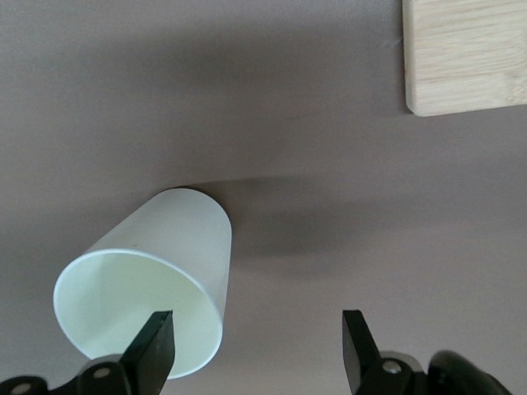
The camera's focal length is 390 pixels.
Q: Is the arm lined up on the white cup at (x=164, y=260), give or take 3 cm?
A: Nope.
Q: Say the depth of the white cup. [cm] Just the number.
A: 16.0
